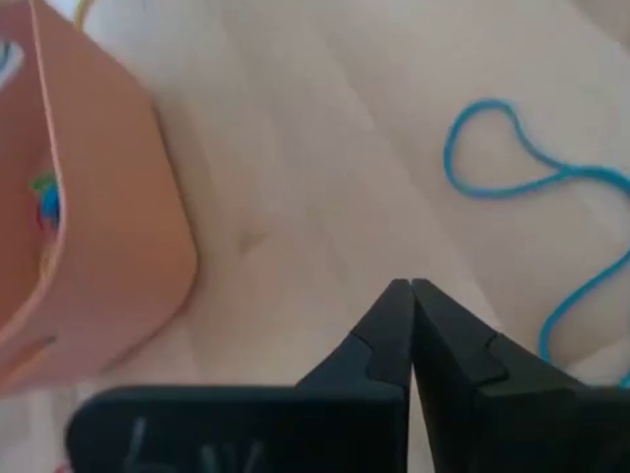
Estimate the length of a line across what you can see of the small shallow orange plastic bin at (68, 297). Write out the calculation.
Physical size ~ 19.0 cm
Edges: (72, 26), (72, 380)
Size in pixels = 380 - 26 = 354 px
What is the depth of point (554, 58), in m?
0.170
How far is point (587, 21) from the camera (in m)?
0.167
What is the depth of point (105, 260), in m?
0.168
